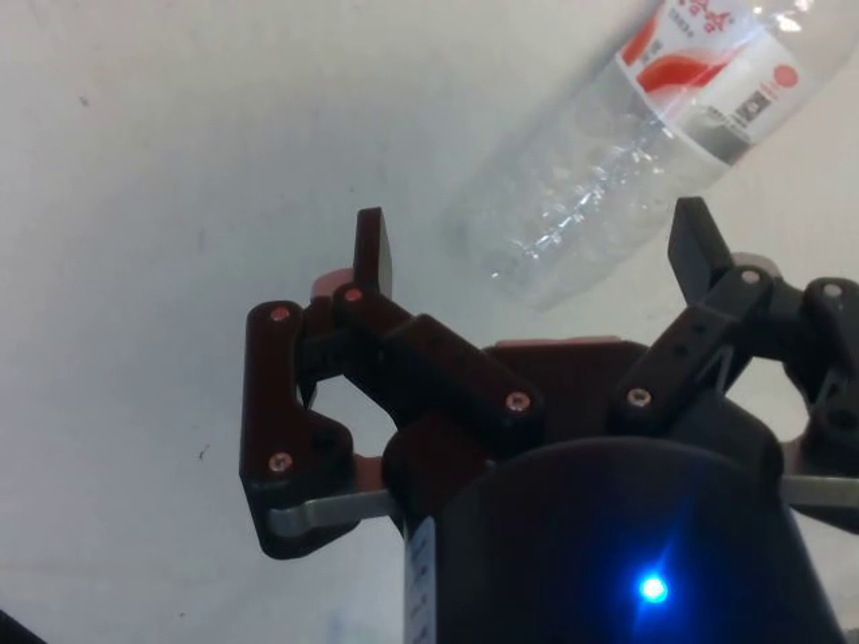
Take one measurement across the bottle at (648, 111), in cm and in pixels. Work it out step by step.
True span ≈ 7.0 cm
Opposite edges: (604, 62), (712, 182)
Span in the image = √((712 − 604)² + (182 − 62)²) = 161 px
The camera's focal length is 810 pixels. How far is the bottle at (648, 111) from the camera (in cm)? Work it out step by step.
Depth = focal length × true span ÷ span in the image = 810 × 7.0 ÷ 161 = 35.2 cm
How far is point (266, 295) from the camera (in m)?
0.445
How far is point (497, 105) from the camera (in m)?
0.379
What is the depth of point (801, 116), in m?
0.399
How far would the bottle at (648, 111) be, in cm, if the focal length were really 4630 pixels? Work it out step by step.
Depth = focal length × true span ÷ span in the image = 4630 × 7.0 ÷ 161 = 201.3 cm
